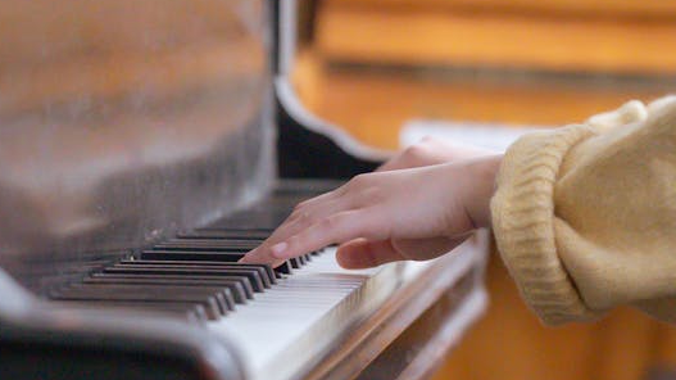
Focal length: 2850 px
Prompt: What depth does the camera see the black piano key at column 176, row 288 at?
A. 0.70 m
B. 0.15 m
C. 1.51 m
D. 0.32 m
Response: C

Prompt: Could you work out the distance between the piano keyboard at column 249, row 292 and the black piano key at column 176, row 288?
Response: 0.06 m

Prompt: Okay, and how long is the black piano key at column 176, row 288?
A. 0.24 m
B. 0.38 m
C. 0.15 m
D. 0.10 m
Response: D

